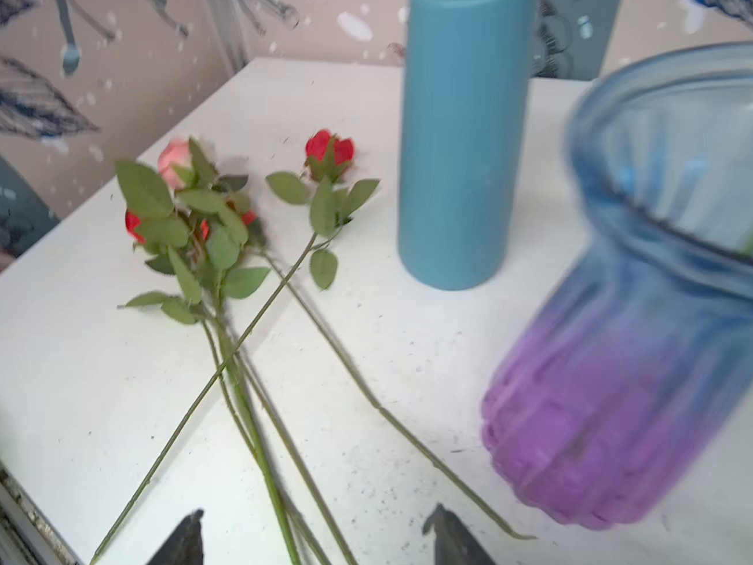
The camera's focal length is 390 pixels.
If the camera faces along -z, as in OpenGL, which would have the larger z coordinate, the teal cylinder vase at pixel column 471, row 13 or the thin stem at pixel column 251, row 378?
the teal cylinder vase
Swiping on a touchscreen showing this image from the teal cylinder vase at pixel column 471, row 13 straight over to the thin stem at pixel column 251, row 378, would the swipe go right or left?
left
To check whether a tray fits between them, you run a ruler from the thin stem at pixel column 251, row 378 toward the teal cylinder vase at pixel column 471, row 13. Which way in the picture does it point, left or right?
right
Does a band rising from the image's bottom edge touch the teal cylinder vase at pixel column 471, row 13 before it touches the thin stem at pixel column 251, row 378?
no
